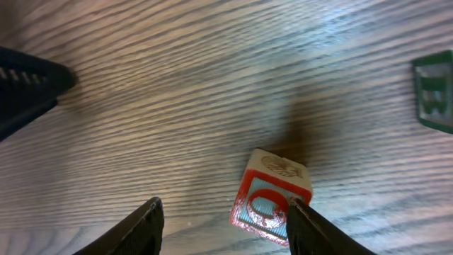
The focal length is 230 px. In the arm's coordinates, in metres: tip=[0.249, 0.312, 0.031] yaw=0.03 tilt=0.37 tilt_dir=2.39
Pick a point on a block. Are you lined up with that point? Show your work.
Block: pixel (276, 183)
Spot straight below the gripper: (229, 201)
Offset right in the image: about 0.020 m
Offset up in the image: about 0.010 m
Image right, in the arm's axes = (cos(yaw), sin(yaw)) = (cos(0.03), sin(0.03)) = (1.000, 0.030)
Image up, in the arm's axes = (-sin(yaw), cos(yaw)) = (-0.030, 1.000)
Move = offset right * image right + offset up * image up = 0.020 * (1.000, 0.030) + 0.010 * (-0.030, 1.000) = (0.020, 0.011) m
Target = tip + move = (0.249, 0.312) + (0.020, 0.011) = (0.269, 0.323) m
Distance to move = sqrt(0.020^2 + 0.011^2) = 0.023 m
Lined up (within 0.02 m)? 0.023 >= 0.02, so no
